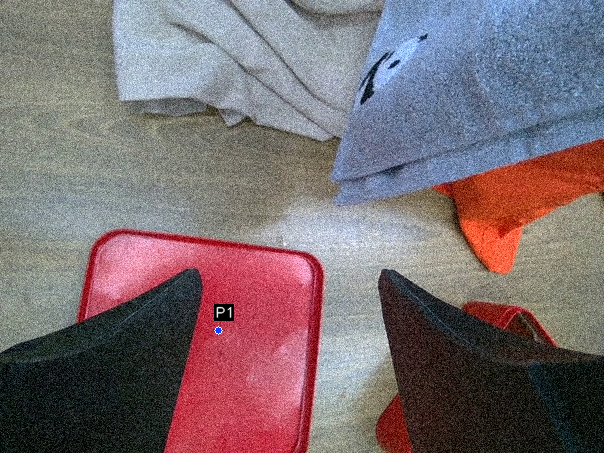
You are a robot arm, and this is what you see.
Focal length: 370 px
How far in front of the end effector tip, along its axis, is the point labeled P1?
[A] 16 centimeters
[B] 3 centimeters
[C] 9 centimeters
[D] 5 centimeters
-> D
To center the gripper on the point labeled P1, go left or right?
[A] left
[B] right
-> A
